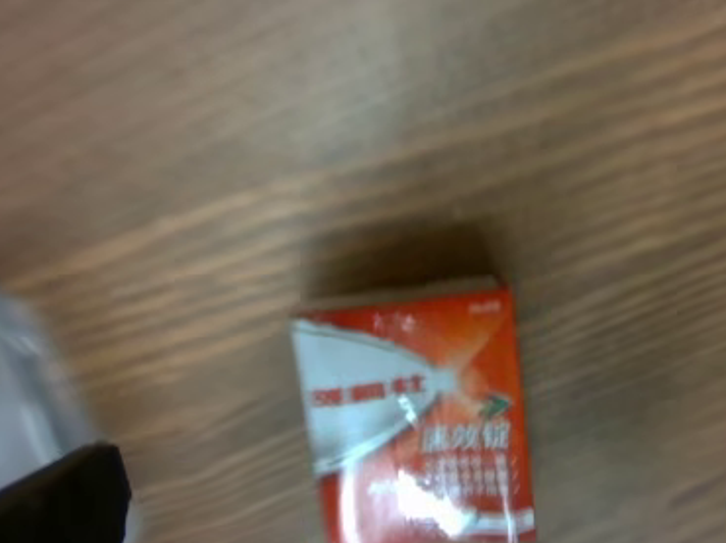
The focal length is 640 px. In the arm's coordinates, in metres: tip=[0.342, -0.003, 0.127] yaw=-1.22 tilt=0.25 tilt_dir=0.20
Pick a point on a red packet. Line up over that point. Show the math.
Red packet: pixel (407, 355)
Where the gripper would land: (408, 298)
Gap right in the image ≈ -0.001 m
Gap up in the image ≈ -0.018 m
Image right, in the arm's axes = (cos(yaw), sin(yaw)) = (cos(-1.22), sin(-1.22)) = (0.344, -0.939)
Image up, in the arm's axes = (-sin(yaw), cos(yaw)) = (0.939, 0.344)
Move = gap right × image right + gap up × image up = -0.001 × (0.344, -0.939) + (-0.018) × (0.939, 0.344) = (-0.017, -0.005) m
Target = tip + move = (0.342, -0.003) + (-0.017, -0.005) = (0.325, -0.008) m
Length of the move = √((-0.017)² + (-0.005)²) = 0.018 m
Already lined up (within 0.02 m)? 0.018 < 0.02, so yes
